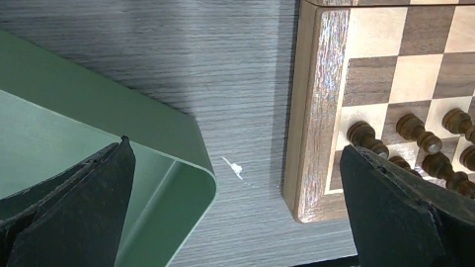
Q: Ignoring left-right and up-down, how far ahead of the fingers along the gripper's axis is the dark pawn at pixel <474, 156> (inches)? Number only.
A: 2.2
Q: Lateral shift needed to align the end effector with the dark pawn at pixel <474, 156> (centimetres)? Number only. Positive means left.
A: -15.7
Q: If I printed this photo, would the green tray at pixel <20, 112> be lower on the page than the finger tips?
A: no
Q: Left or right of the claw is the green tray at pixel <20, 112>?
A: left
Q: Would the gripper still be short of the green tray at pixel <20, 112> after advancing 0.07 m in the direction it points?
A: no
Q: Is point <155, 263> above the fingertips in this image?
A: no
